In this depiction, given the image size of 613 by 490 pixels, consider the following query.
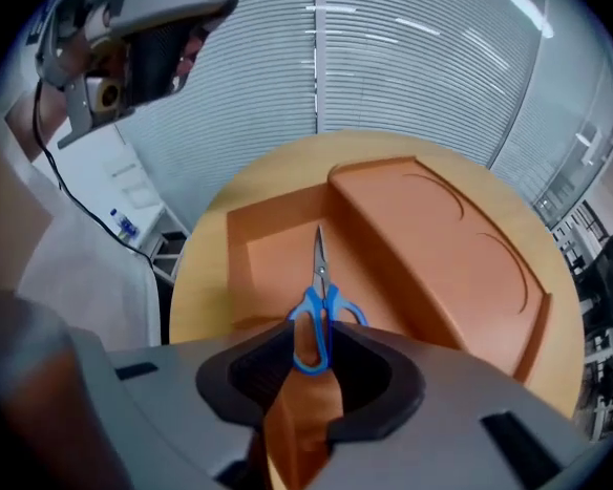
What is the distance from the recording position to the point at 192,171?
30.68 inches

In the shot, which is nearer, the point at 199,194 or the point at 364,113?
the point at 364,113

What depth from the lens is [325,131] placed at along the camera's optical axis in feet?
2.046

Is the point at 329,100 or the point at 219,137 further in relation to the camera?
the point at 219,137

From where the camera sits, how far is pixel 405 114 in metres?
0.508

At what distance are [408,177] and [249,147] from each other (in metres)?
0.792

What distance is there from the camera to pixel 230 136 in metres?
0.652

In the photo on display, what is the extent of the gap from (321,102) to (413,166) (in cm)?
58.6

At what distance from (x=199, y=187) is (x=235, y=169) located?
28.9cm

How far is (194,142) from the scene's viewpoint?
646 millimetres

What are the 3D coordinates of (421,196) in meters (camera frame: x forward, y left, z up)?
(0.139, -0.120, 0.051)

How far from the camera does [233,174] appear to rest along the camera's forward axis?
820mm

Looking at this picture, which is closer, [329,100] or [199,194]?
[329,100]

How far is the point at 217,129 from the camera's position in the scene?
0.616 metres

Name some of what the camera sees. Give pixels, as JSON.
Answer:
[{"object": "scissors", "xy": [316, 295]}]

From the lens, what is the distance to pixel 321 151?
0.372 m

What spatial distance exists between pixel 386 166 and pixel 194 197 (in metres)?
1.158

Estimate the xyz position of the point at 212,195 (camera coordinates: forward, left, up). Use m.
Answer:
(0.924, 0.605, 0.315)
